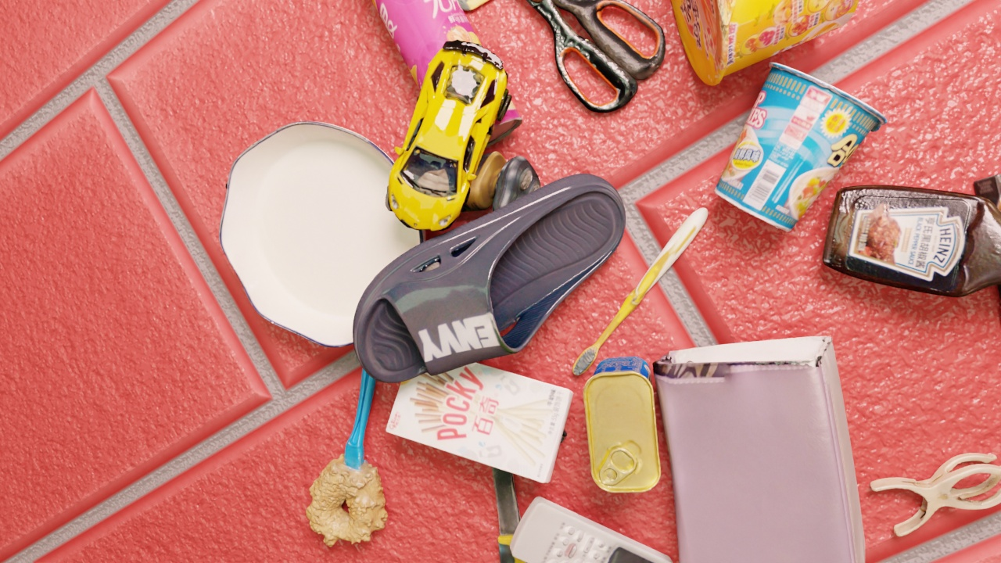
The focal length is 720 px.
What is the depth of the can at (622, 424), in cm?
62.6
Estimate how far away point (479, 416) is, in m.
0.639
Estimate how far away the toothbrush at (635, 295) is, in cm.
64.5
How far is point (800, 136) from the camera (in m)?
0.525
